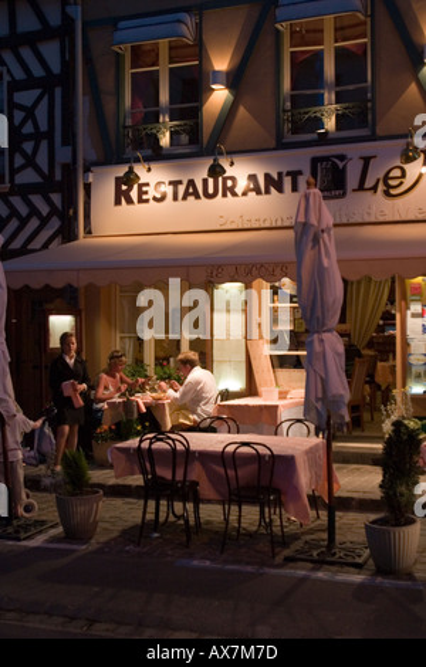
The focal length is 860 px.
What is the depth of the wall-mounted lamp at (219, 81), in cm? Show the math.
Edges: (218, 70), (218, 90)
Real size ≈ 28.6 cm
Apparent size = 90 - 70 = 20 px
Distance = focal length · real size / apparent size = 860 · 28.6 / 20 = 1229.8 cm
